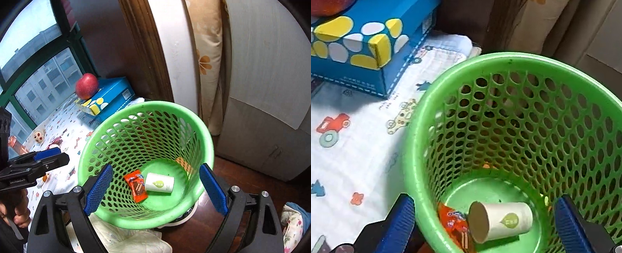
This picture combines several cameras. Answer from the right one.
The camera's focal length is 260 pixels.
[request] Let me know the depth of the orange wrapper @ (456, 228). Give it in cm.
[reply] Looks like 35.3 cm.
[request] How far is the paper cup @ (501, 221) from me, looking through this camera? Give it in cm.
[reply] Close to 35.2 cm.
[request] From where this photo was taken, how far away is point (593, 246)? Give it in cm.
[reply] Estimated at 7.4 cm.
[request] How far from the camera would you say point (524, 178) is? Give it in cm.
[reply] About 44.9 cm.
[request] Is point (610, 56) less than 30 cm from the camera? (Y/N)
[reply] N
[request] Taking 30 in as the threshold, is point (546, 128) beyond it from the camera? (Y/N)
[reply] N
